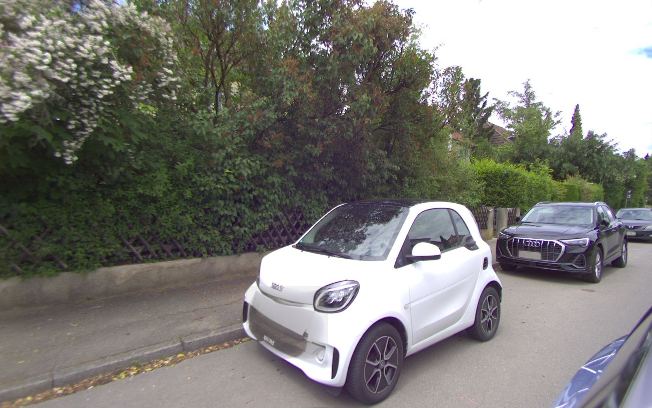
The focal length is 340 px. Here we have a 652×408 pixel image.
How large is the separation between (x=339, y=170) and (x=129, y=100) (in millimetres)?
4226

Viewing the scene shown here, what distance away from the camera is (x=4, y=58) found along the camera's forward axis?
97.1 inches

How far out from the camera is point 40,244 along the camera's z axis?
4034 mm

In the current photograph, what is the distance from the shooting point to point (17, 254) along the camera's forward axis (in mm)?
4027

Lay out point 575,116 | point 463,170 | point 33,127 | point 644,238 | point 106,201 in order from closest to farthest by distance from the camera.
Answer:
point 33,127 < point 106,201 < point 463,170 < point 644,238 < point 575,116

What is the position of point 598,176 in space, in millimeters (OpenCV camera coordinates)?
(20417, -1642, 24834)

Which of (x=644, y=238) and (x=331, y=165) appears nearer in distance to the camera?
(x=331, y=165)

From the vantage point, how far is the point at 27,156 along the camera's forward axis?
391cm

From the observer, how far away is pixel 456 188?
12.2 meters

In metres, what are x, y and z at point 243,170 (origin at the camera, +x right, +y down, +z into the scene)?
(-1.25, -0.45, 5.36)

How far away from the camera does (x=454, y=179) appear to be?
10898 millimetres

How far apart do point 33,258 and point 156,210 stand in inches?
58.3

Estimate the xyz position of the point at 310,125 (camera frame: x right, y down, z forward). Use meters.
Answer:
(-0.20, -1.29, 6.09)

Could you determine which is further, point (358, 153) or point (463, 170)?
point (463, 170)

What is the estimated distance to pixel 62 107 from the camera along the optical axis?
143 inches

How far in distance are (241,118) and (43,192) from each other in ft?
9.24

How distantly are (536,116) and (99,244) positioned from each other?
102 feet

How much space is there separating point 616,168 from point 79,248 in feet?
101

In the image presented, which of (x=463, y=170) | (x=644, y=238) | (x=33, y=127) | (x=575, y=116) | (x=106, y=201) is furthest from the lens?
(x=575, y=116)

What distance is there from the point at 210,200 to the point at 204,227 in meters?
1.48

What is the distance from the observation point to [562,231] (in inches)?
263

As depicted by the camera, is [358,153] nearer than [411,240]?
No

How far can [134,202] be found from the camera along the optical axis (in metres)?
4.62
